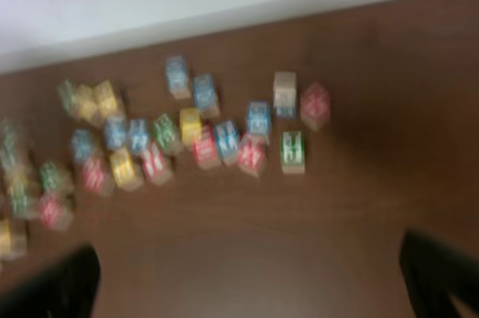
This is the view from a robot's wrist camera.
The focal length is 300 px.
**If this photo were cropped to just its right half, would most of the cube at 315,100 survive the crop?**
Yes

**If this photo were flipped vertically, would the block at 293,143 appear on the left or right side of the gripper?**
Right

